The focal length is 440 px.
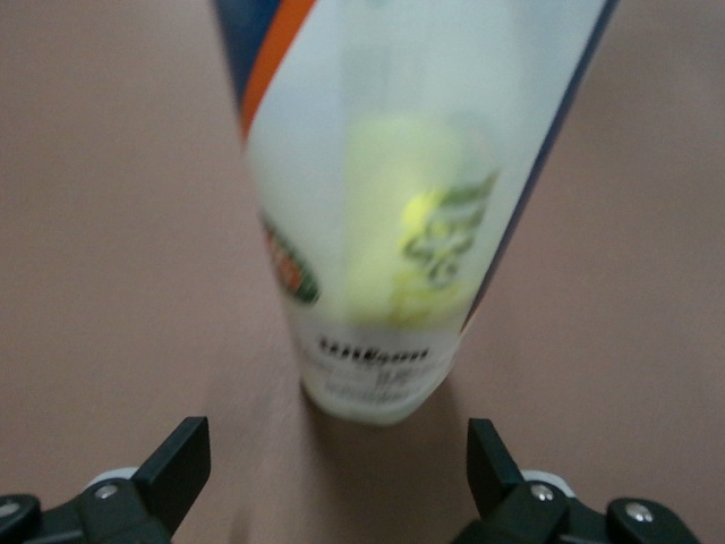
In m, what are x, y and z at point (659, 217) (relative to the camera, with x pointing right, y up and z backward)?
(0.194, 0.040, -0.288)

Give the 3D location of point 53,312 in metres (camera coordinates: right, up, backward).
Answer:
(-0.167, -0.019, -0.233)

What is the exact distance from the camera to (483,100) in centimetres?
7.6

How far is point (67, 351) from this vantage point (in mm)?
220

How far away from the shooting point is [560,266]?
262 millimetres

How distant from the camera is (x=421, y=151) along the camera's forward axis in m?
0.081

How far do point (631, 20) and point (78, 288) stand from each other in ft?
1.772

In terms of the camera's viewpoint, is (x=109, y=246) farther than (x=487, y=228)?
Yes

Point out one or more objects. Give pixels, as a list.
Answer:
- clear plastic ball tube [395, 217]

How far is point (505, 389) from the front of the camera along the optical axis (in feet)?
0.713

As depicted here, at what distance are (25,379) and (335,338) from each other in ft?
0.588

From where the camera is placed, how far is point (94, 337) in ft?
0.739

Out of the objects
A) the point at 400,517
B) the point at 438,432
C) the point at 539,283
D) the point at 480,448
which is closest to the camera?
the point at 480,448

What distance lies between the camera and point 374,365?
14.2cm

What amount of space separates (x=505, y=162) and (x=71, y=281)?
0.250 metres

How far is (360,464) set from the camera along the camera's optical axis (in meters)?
0.195

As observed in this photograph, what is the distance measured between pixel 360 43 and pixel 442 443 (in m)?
0.178

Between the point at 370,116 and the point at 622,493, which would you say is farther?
the point at 622,493
